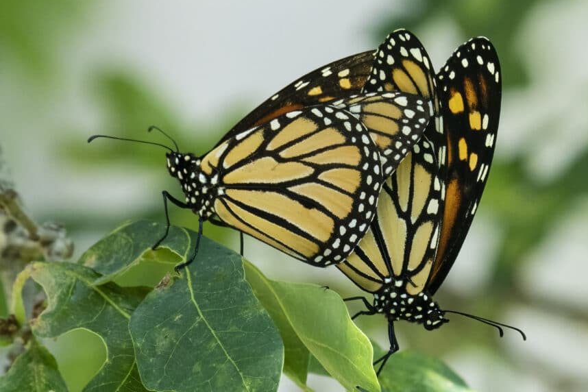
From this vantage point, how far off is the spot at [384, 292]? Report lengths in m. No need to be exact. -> Roughly 0.24 metres from the viewpoint.
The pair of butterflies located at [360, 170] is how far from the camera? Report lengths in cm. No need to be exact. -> Depth: 23 centimetres.
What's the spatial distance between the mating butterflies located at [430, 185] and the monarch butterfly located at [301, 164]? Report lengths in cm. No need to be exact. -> It comes to 3 centimetres.
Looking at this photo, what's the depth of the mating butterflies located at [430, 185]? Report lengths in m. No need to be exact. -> Depth: 0.23 metres.
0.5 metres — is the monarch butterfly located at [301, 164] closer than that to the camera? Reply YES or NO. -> YES.
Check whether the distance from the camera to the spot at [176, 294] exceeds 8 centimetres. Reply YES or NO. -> YES.
